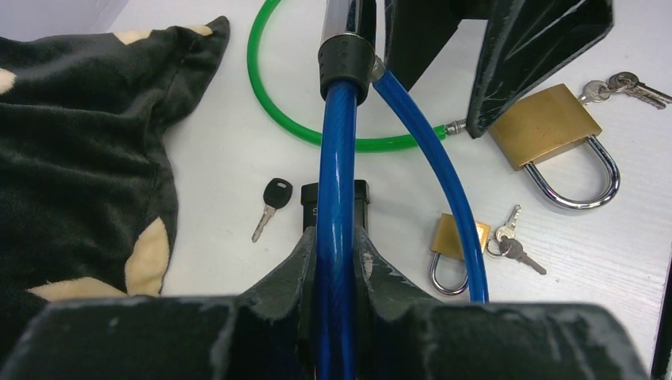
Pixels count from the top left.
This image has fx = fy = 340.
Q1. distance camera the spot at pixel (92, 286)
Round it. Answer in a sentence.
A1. I'd say 25 cm.

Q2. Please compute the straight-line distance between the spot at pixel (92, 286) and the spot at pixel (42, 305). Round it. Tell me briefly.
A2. Best guess: 3 cm.

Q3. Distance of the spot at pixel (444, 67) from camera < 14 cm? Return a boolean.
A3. false

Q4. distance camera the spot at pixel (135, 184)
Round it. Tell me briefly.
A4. 31 cm.

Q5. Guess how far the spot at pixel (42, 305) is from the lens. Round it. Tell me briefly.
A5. Maybe 22 cm.

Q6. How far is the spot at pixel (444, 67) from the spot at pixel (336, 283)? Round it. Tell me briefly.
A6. Approximately 28 cm.

